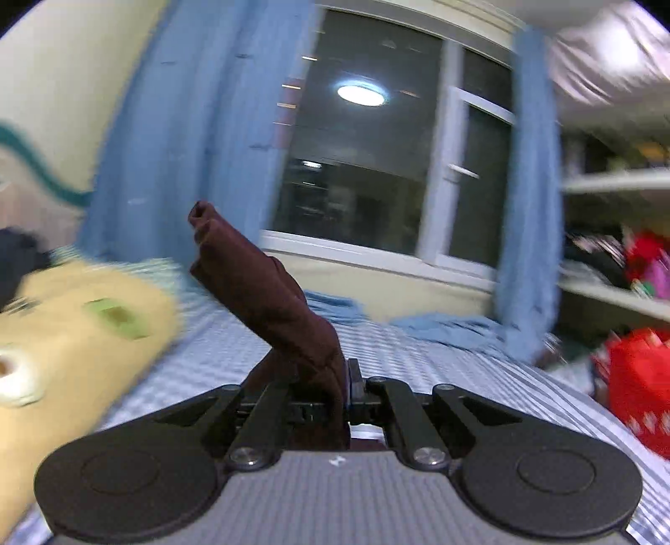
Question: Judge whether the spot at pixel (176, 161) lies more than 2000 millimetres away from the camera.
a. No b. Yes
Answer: a.

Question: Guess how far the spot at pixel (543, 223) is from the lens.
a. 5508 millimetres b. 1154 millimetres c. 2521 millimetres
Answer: b.

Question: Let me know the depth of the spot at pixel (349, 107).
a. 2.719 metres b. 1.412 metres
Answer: b.

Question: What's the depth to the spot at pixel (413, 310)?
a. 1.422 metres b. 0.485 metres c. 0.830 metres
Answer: a.

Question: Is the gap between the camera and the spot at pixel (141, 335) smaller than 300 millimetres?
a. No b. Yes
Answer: a.

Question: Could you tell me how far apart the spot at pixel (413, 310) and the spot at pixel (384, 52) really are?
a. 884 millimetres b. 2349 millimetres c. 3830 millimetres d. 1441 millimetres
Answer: d.

